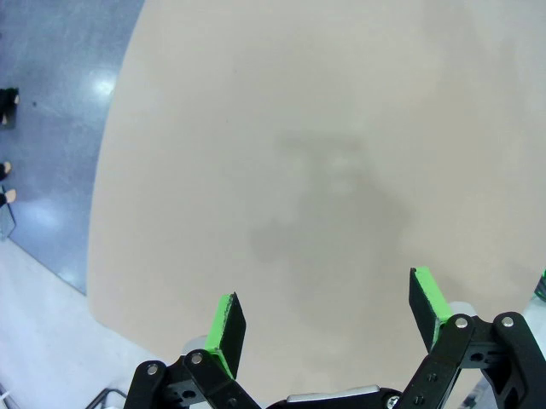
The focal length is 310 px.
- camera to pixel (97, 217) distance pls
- The depth is 38.6 centimetres.
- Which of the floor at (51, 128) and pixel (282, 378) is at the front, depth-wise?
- I'd say pixel (282, 378).
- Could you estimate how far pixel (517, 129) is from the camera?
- 26.4 centimetres or so.
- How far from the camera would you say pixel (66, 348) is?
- Estimated at 177.3 centimetres.
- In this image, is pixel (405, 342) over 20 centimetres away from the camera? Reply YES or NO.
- YES
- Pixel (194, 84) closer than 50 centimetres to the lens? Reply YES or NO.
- YES
